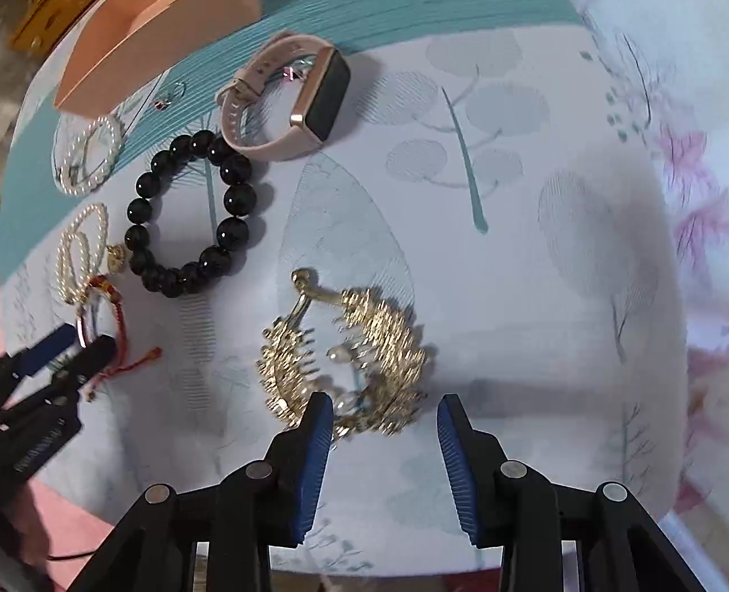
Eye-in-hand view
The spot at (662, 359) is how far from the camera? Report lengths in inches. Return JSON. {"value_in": 4.3}
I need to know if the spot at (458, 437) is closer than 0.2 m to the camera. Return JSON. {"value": true}
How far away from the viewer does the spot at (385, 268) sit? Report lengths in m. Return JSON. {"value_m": 0.140}
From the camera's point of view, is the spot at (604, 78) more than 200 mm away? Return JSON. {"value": false}
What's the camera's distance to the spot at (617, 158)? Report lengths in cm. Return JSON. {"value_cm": 11.2}
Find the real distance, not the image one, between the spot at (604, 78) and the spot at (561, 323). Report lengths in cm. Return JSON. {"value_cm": 12.1}
